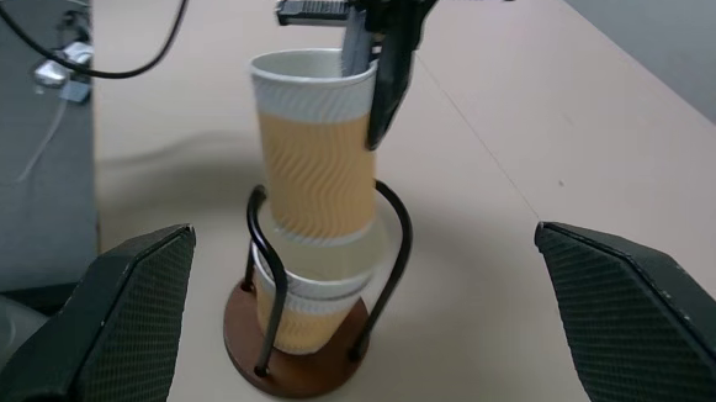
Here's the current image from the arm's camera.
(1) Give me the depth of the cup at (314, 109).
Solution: About 20.5cm.
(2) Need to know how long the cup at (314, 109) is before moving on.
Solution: About 9.9cm.
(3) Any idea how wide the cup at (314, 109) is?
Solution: About 4.7cm.
